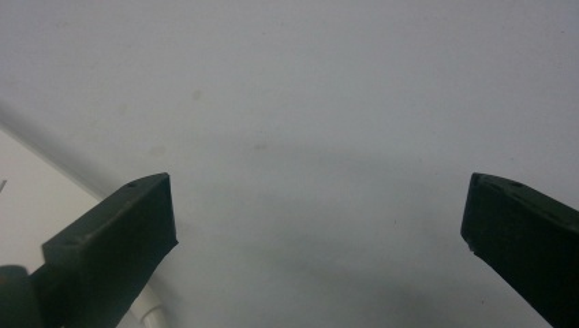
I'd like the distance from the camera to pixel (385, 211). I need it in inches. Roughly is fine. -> Around 5 in.
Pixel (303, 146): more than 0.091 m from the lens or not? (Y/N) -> Y
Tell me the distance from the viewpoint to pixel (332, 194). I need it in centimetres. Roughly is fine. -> Somewhere near 14 cm.
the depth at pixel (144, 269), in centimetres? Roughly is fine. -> 7 cm, roughly.
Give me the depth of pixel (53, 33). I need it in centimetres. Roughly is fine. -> About 24 cm from the camera.
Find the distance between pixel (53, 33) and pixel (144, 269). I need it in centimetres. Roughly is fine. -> About 26 cm apart.
